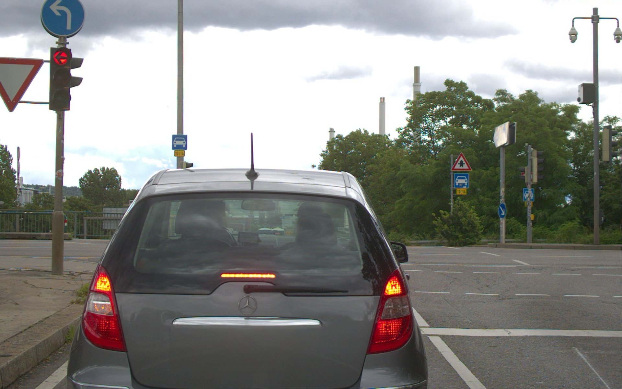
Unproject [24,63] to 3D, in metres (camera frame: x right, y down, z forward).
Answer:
(-3.87, -1.72, 15.09)

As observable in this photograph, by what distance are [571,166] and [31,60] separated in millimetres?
40384

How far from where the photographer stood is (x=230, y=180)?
5713mm

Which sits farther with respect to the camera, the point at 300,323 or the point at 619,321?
the point at 619,321

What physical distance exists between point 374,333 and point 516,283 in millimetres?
13029

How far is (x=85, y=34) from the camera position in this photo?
15364 millimetres

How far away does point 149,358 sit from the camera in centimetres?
505

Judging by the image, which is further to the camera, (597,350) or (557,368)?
(597,350)

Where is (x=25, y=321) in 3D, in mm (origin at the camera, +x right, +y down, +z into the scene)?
(-2621, 1202, 10260)

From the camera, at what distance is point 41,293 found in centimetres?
1300

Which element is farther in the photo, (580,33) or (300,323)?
(580,33)

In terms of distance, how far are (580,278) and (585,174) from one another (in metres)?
36.9

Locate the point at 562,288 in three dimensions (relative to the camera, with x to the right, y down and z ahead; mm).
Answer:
(3902, 1490, 17059)

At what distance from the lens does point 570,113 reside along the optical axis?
5820 centimetres

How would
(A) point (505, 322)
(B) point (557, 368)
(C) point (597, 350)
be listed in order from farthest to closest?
(A) point (505, 322) → (C) point (597, 350) → (B) point (557, 368)

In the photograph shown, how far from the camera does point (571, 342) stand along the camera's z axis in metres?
10.9

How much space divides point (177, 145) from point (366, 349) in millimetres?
38830

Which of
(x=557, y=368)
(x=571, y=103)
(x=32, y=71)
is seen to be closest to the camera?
(x=557, y=368)

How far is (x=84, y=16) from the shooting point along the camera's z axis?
15331 millimetres

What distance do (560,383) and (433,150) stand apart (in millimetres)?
64771

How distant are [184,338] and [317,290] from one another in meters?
0.65

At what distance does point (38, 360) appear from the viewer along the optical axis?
28.0 feet

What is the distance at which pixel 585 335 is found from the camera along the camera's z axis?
37.2ft
